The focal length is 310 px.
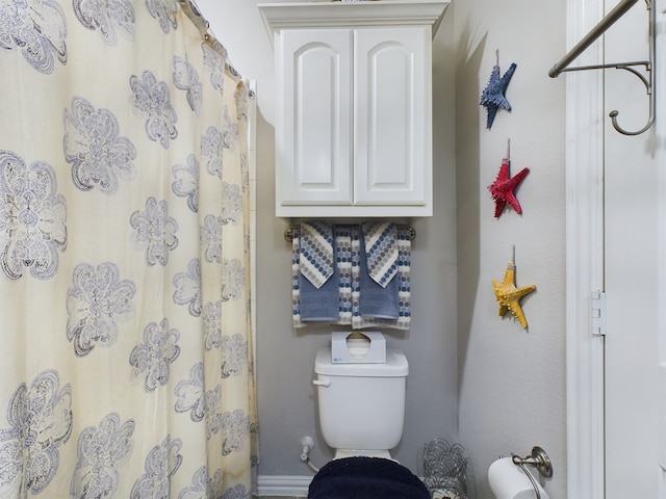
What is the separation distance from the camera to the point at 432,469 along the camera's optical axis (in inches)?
56.0

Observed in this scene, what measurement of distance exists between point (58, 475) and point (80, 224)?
18.2 inches

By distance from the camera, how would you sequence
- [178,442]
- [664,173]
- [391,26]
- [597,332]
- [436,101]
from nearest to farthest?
1. [664,173]
2. [597,332]
3. [178,442]
4. [391,26]
5. [436,101]

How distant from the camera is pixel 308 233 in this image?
139cm

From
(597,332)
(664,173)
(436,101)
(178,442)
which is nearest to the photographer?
(664,173)

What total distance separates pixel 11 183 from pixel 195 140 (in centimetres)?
49

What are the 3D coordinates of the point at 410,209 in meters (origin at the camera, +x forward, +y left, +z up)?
(1.18, -0.30, 0.15)

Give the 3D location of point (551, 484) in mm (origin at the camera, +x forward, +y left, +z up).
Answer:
(803, -565, -611)

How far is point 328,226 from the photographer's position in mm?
1398

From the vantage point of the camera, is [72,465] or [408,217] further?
[408,217]

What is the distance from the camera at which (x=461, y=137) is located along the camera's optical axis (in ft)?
4.59

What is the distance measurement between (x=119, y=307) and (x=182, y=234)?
25 centimetres

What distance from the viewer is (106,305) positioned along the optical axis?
0.64 meters

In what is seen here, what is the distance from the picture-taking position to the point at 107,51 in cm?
63

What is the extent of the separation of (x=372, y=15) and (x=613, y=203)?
1.00 m

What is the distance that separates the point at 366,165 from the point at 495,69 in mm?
526

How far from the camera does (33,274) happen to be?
0.50 meters

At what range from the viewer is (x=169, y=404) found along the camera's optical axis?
80 centimetres

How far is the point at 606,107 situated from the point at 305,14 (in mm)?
1009

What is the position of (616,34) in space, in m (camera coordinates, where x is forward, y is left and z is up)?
(0.64, -0.58, 0.44)

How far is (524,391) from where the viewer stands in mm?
923

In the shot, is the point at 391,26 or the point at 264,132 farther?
the point at 264,132
